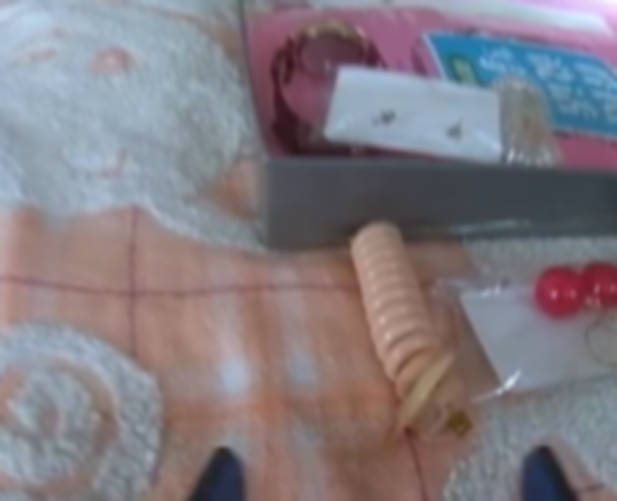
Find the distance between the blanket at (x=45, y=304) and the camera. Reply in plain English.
From the lens, the blanket at (x=45, y=304) is about 16.9 centimeters away.
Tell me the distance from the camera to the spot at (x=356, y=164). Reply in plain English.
Measured from the camera, the spot at (x=356, y=164) is 17.8 centimeters away.
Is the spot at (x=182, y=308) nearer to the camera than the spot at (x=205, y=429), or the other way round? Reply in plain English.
In this photo, of the spot at (x=205, y=429) and the spot at (x=182, y=308), the one closer to the camera is the spot at (x=205, y=429).
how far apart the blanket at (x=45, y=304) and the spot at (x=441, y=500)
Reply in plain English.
The blanket at (x=45, y=304) and the spot at (x=441, y=500) are 12.8 centimeters apart.
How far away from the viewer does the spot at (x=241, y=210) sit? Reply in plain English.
The depth of the spot at (x=241, y=210) is 21.3 centimeters.
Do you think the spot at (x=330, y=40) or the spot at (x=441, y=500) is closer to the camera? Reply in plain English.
Between the spot at (x=330, y=40) and the spot at (x=441, y=500), the one more in the foreground is the spot at (x=441, y=500).
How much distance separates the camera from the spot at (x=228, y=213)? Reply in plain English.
The depth of the spot at (x=228, y=213) is 21.1 centimeters.
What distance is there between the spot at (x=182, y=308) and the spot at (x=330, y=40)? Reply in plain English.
Taking depth into account, the spot at (x=182, y=308) and the spot at (x=330, y=40) are 13.8 centimeters apart.
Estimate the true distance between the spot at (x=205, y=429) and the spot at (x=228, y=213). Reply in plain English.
The direct distance between the spot at (x=205, y=429) and the spot at (x=228, y=213) works out to 8.6 centimeters.
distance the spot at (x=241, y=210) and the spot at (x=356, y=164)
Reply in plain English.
The 3D distance between the spot at (x=241, y=210) and the spot at (x=356, y=164) comes to 5.3 centimeters.
